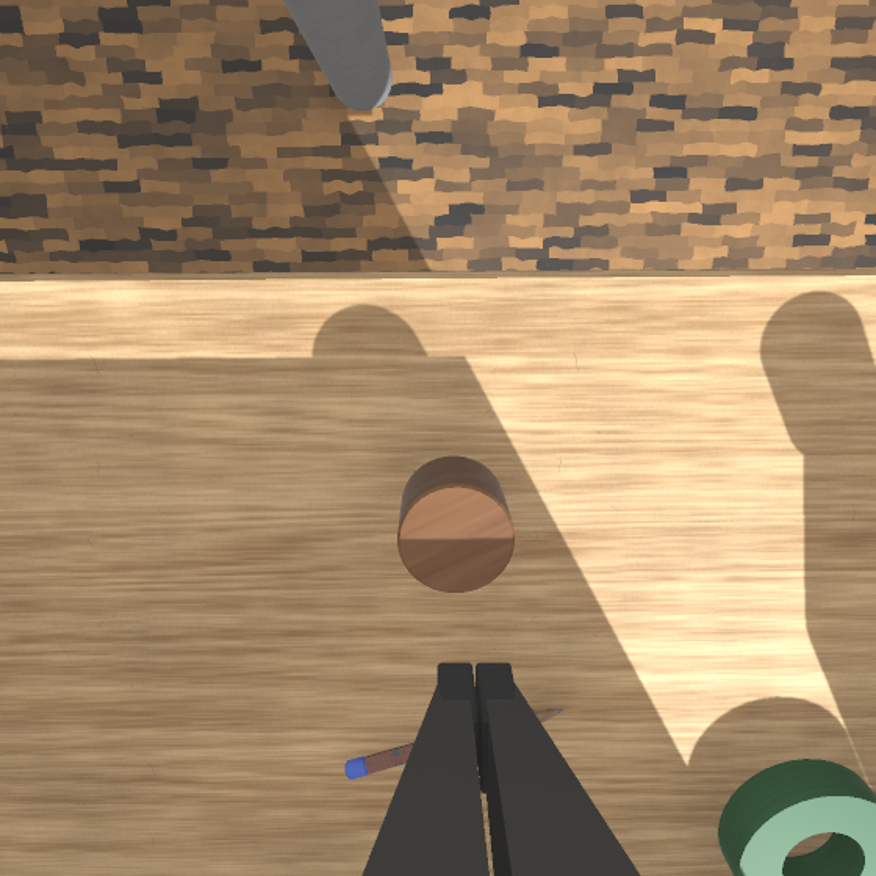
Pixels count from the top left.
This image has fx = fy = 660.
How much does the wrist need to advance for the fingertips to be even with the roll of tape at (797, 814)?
~65 mm
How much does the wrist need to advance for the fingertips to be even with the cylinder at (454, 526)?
~53 mm
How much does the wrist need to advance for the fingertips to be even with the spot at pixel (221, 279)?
~86 mm
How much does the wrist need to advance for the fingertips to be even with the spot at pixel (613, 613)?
~85 mm
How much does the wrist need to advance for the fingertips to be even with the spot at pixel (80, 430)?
~85 mm
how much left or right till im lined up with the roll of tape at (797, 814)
128 mm right
